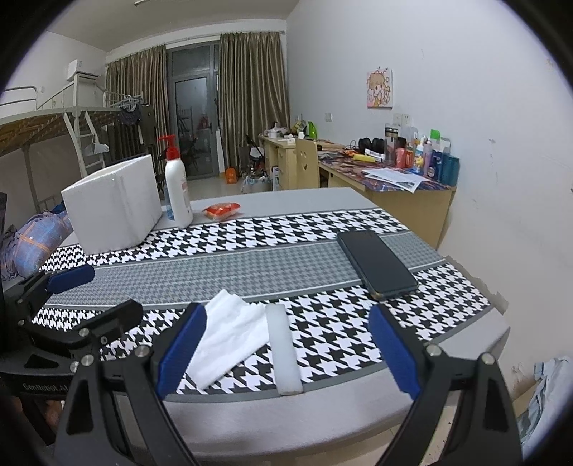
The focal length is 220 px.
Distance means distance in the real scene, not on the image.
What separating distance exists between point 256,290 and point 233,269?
0.060 m

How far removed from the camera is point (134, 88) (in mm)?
2336

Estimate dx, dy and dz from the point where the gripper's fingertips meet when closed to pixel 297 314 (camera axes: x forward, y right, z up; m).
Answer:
(0.113, 0.010, -0.043)

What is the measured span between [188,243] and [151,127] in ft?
11.765

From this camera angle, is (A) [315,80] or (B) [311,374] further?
(A) [315,80]

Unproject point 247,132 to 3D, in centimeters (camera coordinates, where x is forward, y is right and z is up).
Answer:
(334.3, -66.4, 188.6)

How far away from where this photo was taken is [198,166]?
3606 millimetres

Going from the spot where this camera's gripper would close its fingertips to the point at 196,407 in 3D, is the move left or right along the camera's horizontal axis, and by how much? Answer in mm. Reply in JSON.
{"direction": "left", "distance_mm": 80}

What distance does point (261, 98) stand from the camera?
10.200ft

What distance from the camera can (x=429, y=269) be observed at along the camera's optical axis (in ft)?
0.984

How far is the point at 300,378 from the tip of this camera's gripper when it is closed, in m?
0.090

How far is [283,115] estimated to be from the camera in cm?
330.3

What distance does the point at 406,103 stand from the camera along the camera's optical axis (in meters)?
0.965

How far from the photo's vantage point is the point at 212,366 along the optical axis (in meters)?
0.175

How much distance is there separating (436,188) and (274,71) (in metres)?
3.550

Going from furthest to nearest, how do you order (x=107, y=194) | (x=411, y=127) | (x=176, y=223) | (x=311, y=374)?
1. (x=411, y=127)
2. (x=176, y=223)
3. (x=107, y=194)
4. (x=311, y=374)

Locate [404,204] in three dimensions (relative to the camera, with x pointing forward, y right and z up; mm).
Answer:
(748, 449, 151)

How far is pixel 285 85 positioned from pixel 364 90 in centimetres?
239.4

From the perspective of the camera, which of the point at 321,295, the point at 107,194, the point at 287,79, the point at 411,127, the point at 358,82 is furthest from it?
the point at 287,79

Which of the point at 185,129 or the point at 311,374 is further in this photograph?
the point at 185,129

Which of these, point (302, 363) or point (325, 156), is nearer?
point (302, 363)

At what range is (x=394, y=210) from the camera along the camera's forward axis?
740 millimetres

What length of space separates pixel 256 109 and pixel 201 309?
3.876m

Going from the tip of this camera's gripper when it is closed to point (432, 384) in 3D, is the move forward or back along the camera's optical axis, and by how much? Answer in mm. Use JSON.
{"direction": "back", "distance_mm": 78}

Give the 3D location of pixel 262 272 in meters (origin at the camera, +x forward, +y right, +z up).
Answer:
(0.307, -0.035, -0.039)

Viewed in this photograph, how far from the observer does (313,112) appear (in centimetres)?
235.1

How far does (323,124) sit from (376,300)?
237.1 cm
